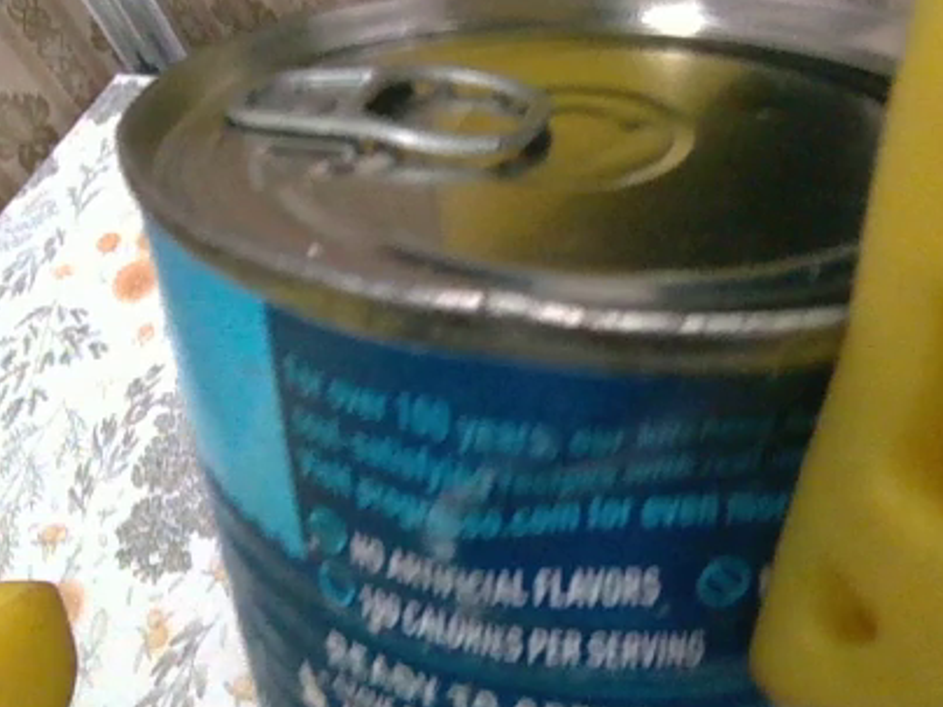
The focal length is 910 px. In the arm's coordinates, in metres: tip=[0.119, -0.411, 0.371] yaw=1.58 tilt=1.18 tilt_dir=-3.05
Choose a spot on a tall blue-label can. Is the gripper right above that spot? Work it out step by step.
Tall blue-label can: pixel (524, 353)
Going straight down, the gripper lands at: (520, 618)
Offset right in the picture ≈ 0.011 m
Offset up in the picture ≈ -0.006 m, ignoring height (the point only appears above the landing spot because of the viewpoint)
Picture right, in the arm's axes = (cos(yaw), sin(yaw)) = (cos(1.58), sin(1.58)) = (-0.009, 1.000)
Picture up, in the arm's axes = (-sin(yaw), cos(yaw)) = (-1.000, -0.009)
Move = offset right * picture right + offset up * picture up = 0.011 * (-0.009, 1.000) + (-0.006) * (-1.000, -0.009) = (0.006, 0.011) m
New position = tip + move = (0.119, -0.411) + (0.006, 0.011) = (0.125, -0.400) m
Length of the move = sqrt(0.006^2 + 0.011^2) = 0.013 m
Lined up (within 0.02 m)? 0.013 < 0.02, so yes
